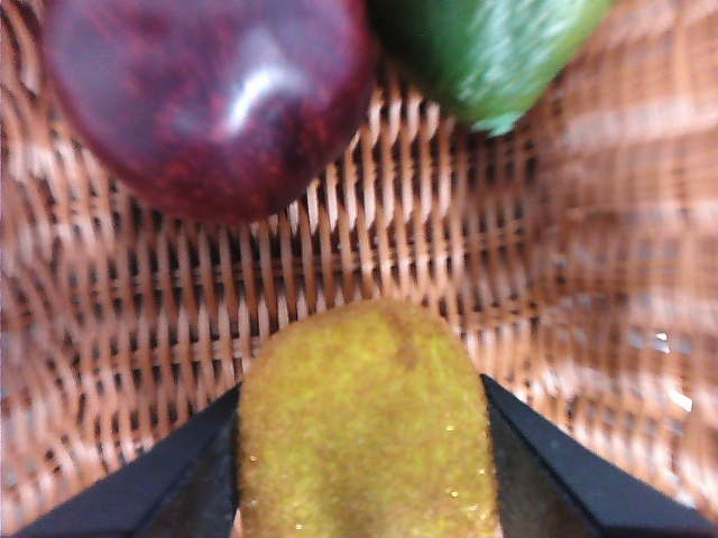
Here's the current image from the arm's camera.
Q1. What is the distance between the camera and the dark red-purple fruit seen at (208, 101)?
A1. Looks like 0.080 metres.

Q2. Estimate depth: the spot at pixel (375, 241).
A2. About 0.142 metres.

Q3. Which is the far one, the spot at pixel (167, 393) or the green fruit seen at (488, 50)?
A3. I'd go with the spot at pixel (167, 393).

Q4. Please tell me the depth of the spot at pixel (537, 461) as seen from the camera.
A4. It's about 0.085 metres away.

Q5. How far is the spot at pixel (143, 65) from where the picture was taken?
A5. Maybe 0.077 metres.

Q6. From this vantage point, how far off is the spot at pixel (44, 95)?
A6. That's 0.128 metres.

